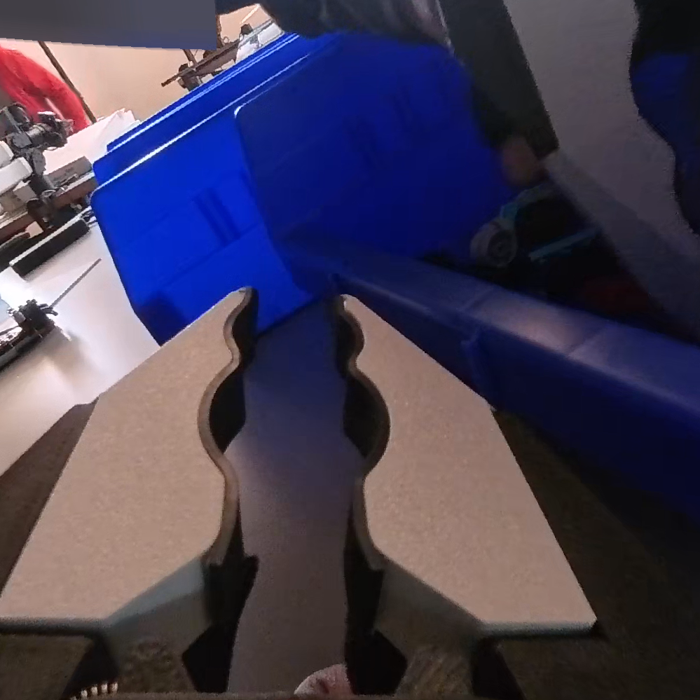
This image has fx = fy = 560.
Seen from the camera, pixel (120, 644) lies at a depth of 6.1 cm.
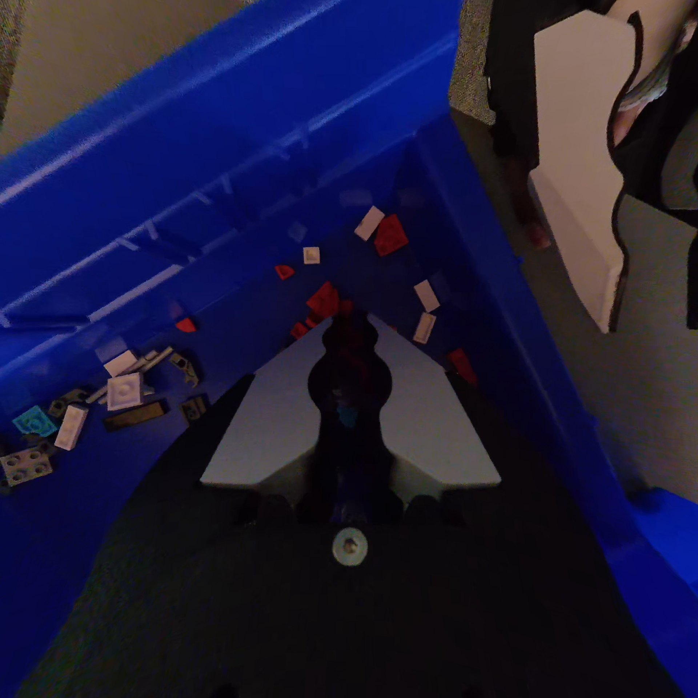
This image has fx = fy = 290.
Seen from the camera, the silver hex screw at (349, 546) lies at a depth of 5.3 cm.
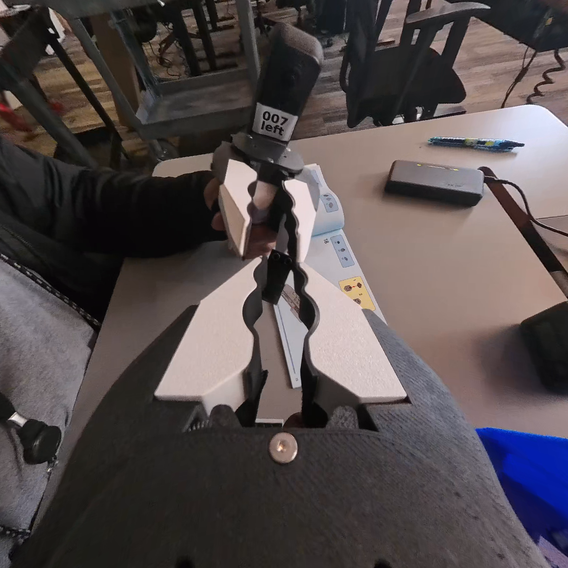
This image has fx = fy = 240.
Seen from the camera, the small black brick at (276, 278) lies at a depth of 14.8 cm.
